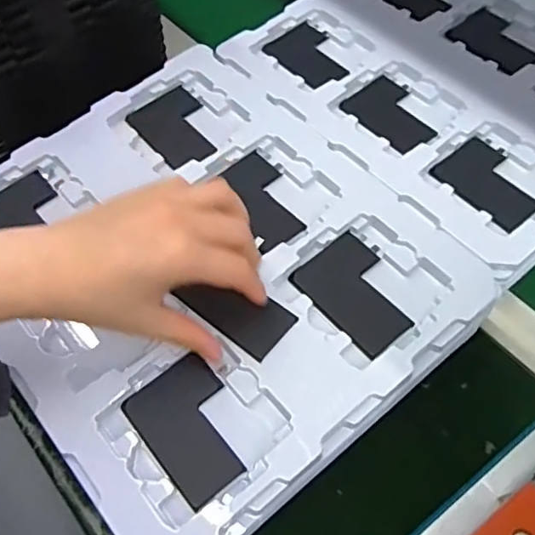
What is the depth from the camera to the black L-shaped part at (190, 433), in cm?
34.8
